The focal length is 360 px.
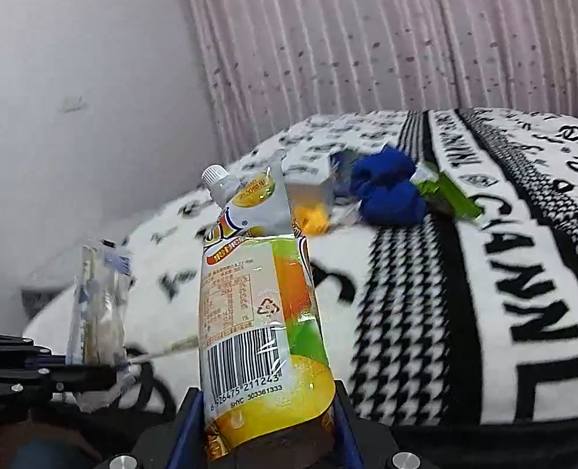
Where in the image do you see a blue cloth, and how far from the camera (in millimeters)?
[387,193], 423 millimeters

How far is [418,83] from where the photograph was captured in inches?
81.79

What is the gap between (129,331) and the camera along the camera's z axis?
0.35 m

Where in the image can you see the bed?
(529,275)

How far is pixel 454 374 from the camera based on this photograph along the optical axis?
0.23 metres

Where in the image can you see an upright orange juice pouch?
[257,311]

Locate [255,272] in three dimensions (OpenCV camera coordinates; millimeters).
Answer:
(-12, 13, 126)

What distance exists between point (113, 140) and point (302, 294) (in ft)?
6.42

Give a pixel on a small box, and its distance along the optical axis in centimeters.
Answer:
(310,187), 46.6 centimeters

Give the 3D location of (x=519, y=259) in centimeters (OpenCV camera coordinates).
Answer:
(24.3, 1.4, 32.7)

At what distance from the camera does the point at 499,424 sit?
195 mm

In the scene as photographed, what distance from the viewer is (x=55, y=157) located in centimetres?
140.8

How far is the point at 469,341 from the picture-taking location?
0.24 m

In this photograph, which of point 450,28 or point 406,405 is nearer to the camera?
point 406,405

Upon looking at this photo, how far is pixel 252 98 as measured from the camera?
8.261 feet

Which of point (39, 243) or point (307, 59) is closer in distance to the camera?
point (39, 243)

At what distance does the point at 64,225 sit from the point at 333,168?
142.7cm

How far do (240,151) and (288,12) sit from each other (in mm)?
1128

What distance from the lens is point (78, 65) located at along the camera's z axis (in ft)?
4.87

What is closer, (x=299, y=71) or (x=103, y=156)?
(x=103, y=156)

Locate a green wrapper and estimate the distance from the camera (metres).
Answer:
(446, 193), 0.417 metres

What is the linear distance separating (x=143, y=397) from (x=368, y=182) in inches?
13.73

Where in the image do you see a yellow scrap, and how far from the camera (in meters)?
(313, 219), 0.445 meters
